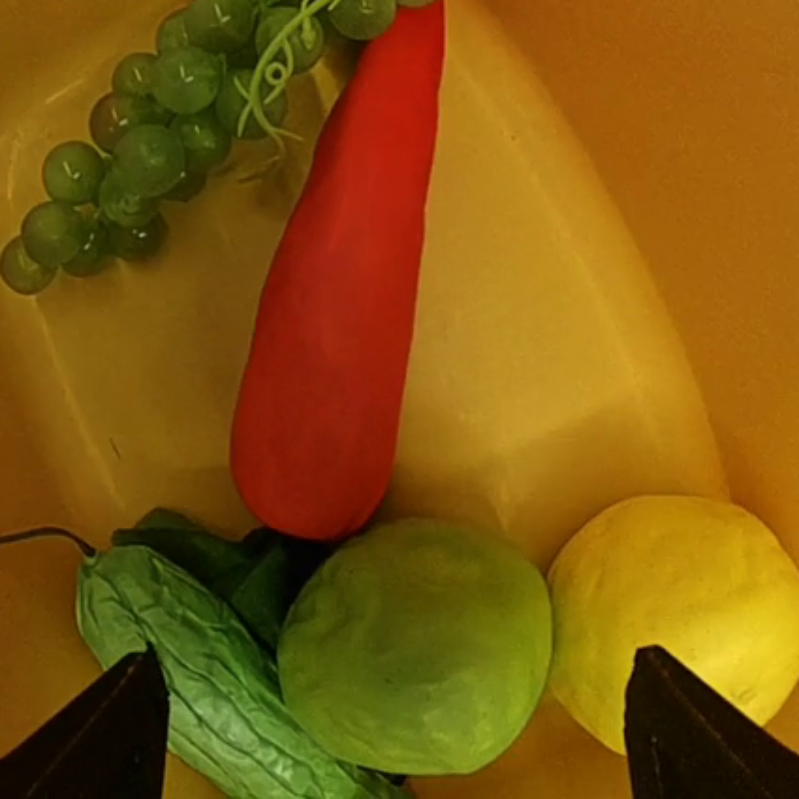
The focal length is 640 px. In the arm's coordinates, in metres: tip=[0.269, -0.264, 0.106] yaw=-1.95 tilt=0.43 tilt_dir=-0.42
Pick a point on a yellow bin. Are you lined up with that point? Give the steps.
Yellow bin: at (696, 286)
Spot straight below the gripper: (390, 608)
Gap right in the image ≈ 0.086 m
Gap up in the image ≈ 0.072 m
Image right, in the arm's axes = (cos(yaw), sin(yaw)) = (cos(-1.95), sin(-1.95)) = (-0.370, -0.929)
Image up, in the arm's axes = (-sin(yaw), cos(yaw)) = (0.929, -0.370)
Move = gap right × image right + gap up × image up = 0.086 × (-0.370, -0.929) + 0.072 × (0.929, -0.370) = (0.035, -0.107) m
New position = tip + move = (0.269, -0.264) + (0.035, -0.107) = (0.304, -0.371) m
Distance to move = √(0.035² + (-0.107)²) = 0.113 m
Lined up (within 0.02 m)? 0.113 ≥ 0.02, so no
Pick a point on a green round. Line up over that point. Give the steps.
Green round: at (416, 643)
Spot straight below the gripper: (390, 608)
Gap right in the image ≈ 0.005 m
Gap up in the image ≈ -0.007 m
Image right, in the arm's axes = (cos(yaw), sin(yaw)) = (cos(-1.95), sin(-1.95)) = (-0.370, -0.929)
Image up, in the arm's axes = (-sin(yaw), cos(yaw)) = (0.929, -0.370)
Move = gap right × image right + gap up × image up = 0.005 × (-0.370, -0.929) + (-0.007) × (0.929, -0.370) = (-0.008, -0.002) m
New position = tip + move = (0.269, -0.264) + (-0.008, -0.002) = (0.261, -0.266) m
Distance to move = √((-0.008)² + (-0.002)²) = 0.008 m
Lined up to begin with (within 0.02 m)? 0.008 < 0.02, so yes
